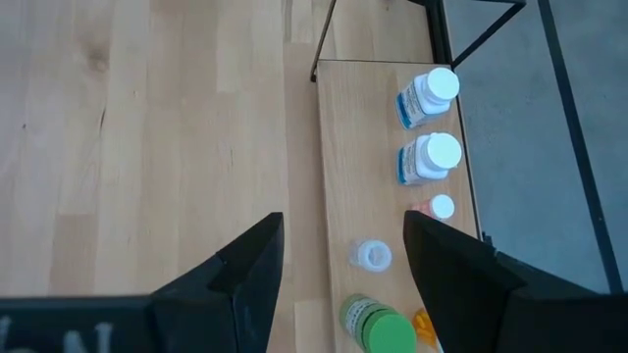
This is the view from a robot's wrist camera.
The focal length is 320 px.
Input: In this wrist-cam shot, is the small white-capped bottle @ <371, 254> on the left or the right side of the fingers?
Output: right
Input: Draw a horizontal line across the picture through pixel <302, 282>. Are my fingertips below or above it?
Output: Above
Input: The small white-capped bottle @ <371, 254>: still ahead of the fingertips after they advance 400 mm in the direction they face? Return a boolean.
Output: False
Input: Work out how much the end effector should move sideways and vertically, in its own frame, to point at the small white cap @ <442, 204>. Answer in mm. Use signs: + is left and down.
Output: (-133, 96)
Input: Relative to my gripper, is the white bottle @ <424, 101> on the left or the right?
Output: right
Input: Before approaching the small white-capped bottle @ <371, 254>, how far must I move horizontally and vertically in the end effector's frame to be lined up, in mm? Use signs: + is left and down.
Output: (-52, 139)
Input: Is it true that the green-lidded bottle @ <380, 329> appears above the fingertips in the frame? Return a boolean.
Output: False
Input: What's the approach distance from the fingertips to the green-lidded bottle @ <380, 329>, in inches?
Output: 4.6
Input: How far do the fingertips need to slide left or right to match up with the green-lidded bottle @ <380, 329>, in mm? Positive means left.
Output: -50
